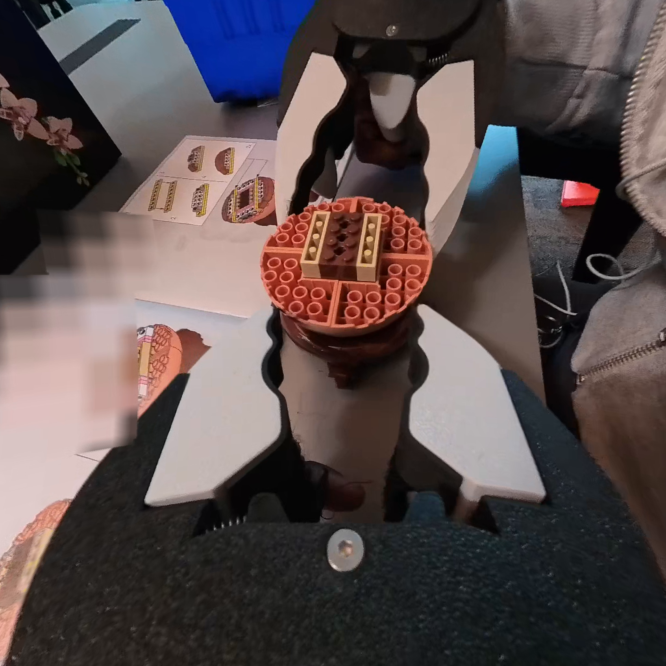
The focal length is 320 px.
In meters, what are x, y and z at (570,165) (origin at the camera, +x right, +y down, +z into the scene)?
(0.216, -0.153, 0.277)

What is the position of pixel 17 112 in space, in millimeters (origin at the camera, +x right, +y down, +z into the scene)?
(-225, -158, 235)

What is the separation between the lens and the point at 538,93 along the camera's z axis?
197mm

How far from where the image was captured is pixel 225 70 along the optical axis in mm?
313

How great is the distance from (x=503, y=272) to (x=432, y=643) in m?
0.201

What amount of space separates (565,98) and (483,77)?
10.1 centimetres

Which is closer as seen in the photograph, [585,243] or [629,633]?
[629,633]

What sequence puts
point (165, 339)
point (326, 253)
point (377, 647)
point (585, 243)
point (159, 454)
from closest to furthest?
1. point (377, 647)
2. point (159, 454)
3. point (326, 253)
4. point (165, 339)
5. point (585, 243)

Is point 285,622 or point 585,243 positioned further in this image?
point 585,243

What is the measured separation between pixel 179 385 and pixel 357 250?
8.5 cm

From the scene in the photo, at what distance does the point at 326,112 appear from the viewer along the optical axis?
161 mm

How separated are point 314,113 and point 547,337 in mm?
238

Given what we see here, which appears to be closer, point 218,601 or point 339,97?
point 218,601

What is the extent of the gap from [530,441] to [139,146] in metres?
0.412

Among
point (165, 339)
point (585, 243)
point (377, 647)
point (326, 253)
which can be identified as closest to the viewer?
point (377, 647)

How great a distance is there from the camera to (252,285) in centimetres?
21.6

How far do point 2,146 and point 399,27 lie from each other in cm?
27.5

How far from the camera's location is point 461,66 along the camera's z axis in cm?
14.5

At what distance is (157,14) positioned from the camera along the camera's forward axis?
0.543 metres

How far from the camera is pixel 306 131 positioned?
163mm

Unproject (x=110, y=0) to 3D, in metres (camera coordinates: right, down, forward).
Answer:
(-2.044, -3.060, 2.969)

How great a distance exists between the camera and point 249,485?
2.65 inches

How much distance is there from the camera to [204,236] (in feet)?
0.810
